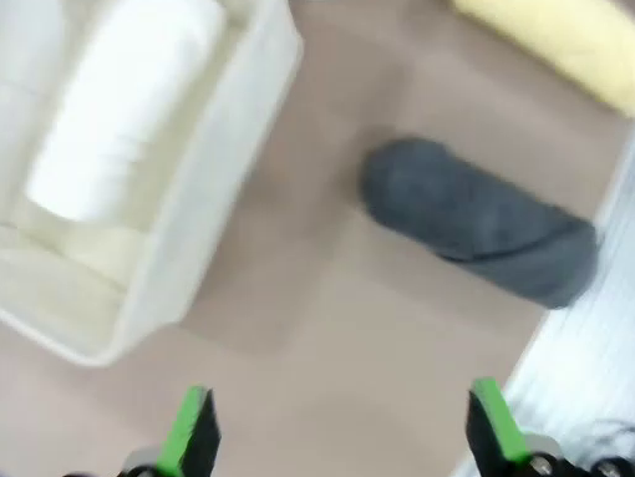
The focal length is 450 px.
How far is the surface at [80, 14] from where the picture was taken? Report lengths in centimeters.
33.5
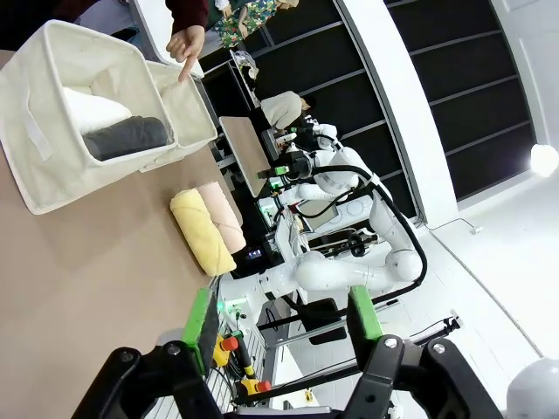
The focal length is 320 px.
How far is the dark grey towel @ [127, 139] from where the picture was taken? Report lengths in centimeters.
44.5
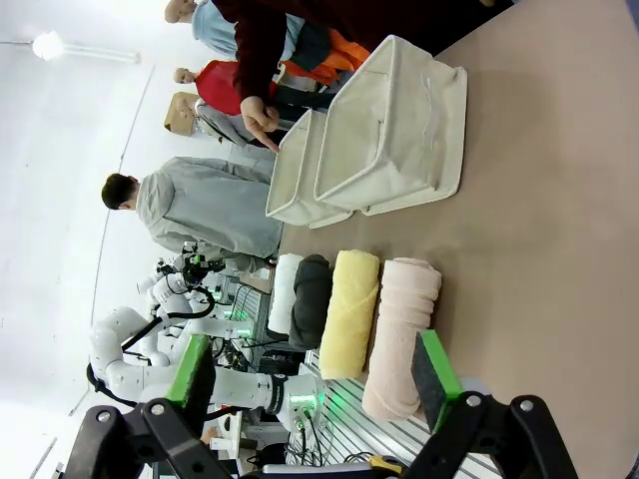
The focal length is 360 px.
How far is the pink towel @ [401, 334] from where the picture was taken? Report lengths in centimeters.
43.9
